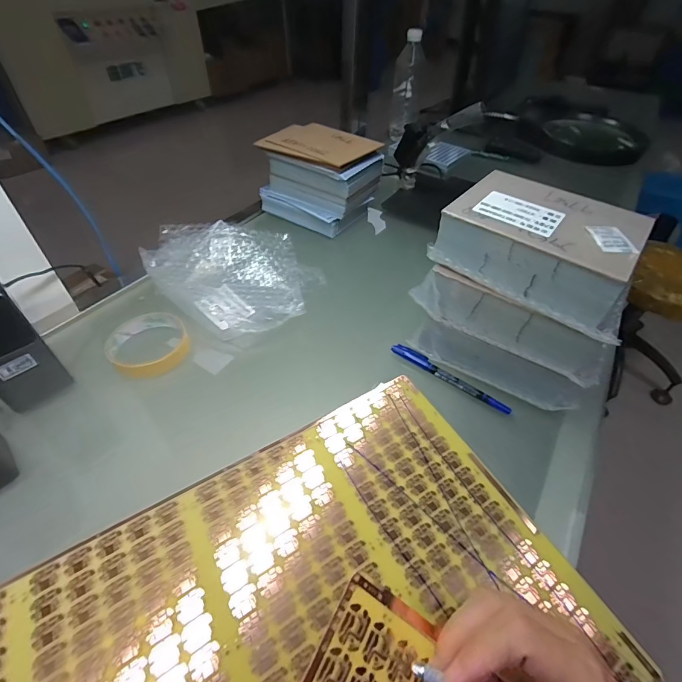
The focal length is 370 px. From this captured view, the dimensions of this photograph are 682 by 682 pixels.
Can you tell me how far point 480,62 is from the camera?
2.828 feet

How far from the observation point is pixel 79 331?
46.8 cm

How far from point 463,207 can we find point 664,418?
140.9cm

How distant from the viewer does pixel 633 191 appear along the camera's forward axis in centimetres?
73.4

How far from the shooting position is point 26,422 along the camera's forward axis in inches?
16.31

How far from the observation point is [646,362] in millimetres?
1231

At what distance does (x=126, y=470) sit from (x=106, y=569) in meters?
0.24

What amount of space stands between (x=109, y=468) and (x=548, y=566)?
0.49 metres

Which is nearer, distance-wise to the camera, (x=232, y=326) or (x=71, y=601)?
(x=71, y=601)

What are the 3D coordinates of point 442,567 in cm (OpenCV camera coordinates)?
(7.7, 17.0, 29.7)

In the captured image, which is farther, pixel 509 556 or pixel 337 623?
pixel 509 556

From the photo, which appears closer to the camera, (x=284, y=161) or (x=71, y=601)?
(x=71, y=601)

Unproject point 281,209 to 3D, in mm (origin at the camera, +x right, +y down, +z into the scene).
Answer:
(-101, -227, 619)

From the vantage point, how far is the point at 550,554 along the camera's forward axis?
0.31 meters

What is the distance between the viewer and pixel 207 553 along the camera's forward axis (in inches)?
11.59

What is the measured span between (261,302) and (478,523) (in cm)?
33.0

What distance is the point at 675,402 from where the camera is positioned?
125.6 centimetres

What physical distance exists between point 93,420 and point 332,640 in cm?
41.7

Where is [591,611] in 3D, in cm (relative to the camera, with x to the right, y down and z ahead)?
(18.2, 19.5, 28.7)

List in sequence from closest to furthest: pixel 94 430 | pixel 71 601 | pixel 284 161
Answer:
1. pixel 71 601
2. pixel 94 430
3. pixel 284 161

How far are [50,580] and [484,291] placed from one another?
40.7cm

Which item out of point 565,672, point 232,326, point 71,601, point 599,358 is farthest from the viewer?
point 232,326

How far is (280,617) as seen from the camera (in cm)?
41.5
